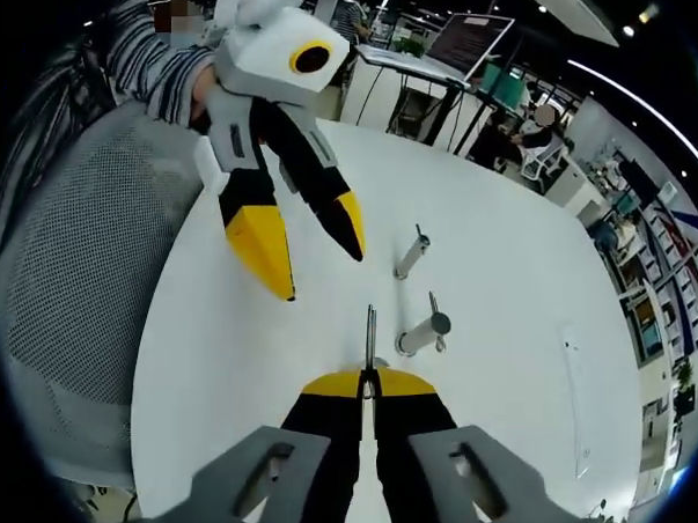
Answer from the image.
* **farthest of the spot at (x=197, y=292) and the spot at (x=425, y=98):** The spot at (x=425, y=98)
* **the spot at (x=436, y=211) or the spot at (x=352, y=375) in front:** The spot at (x=352, y=375)
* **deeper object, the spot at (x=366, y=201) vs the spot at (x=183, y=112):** The spot at (x=366, y=201)
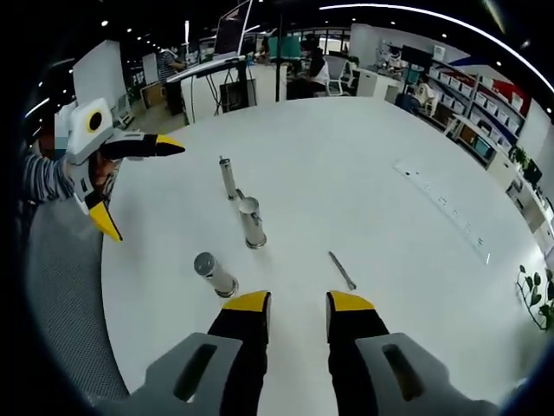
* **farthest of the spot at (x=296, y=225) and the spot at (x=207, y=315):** The spot at (x=296, y=225)
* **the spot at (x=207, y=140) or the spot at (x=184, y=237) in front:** The spot at (x=184, y=237)
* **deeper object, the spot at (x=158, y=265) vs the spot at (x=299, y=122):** The spot at (x=299, y=122)
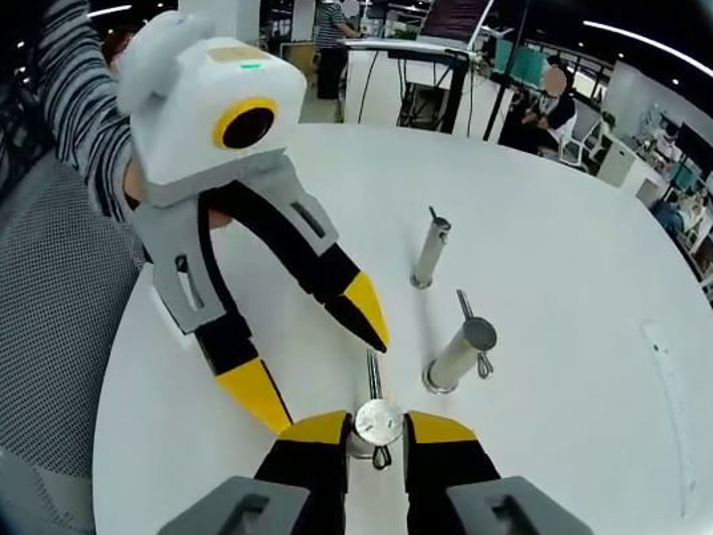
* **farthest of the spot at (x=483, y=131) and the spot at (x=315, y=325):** The spot at (x=483, y=131)
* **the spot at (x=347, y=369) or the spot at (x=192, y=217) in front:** The spot at (x=192, y=217)
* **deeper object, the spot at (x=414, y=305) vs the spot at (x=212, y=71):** The spot at (x=414, y=305)
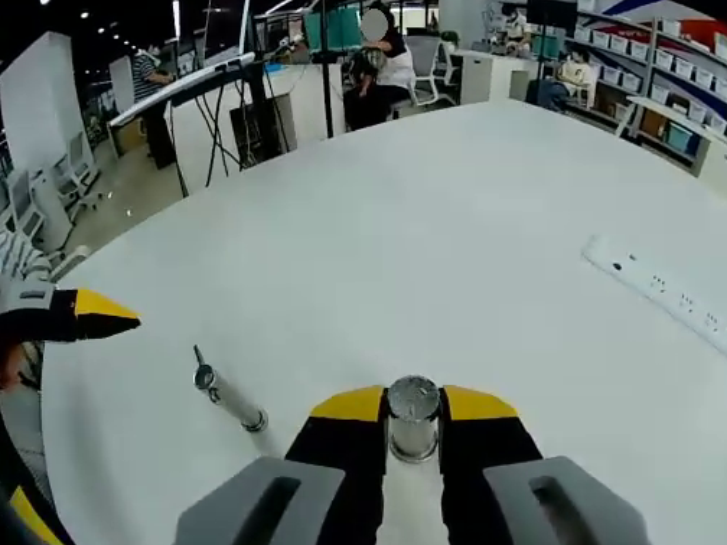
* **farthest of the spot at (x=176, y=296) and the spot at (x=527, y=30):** The spot at (x=527, y=30)
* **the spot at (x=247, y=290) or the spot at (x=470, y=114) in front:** The spot at (x=247, y=290)
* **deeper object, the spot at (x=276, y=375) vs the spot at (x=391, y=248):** The spot at (x=391, y=248)
